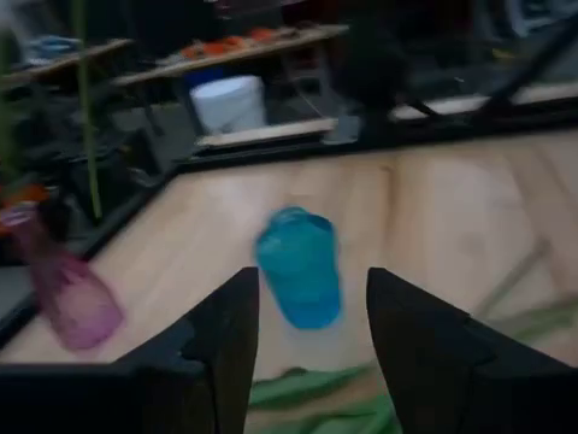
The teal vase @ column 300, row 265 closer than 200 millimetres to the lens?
No
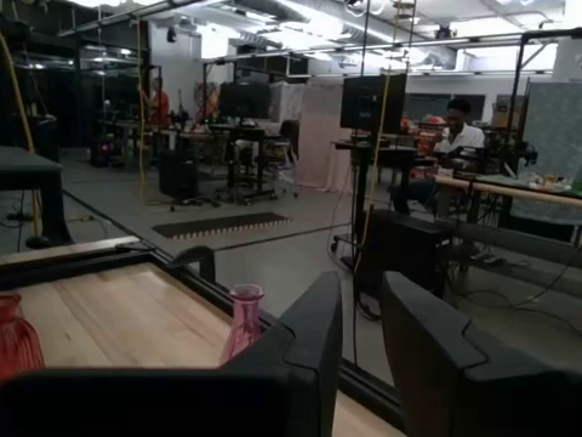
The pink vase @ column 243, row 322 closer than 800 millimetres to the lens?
Yes
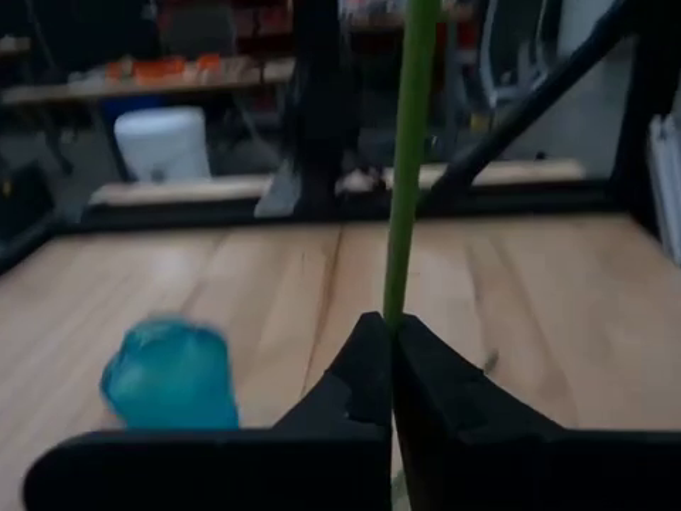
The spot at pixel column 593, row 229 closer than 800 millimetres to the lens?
Yes
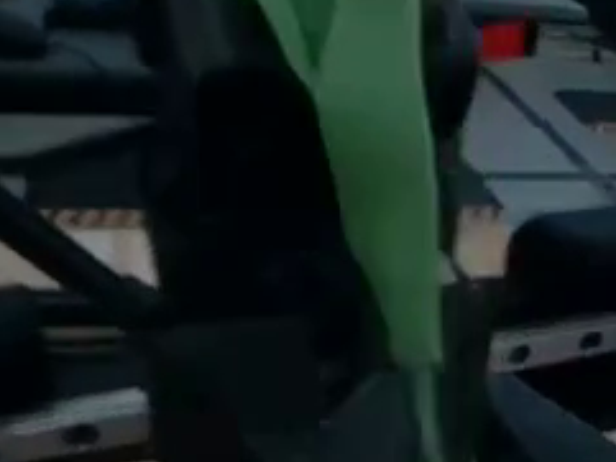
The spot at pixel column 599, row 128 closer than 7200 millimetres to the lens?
Yes
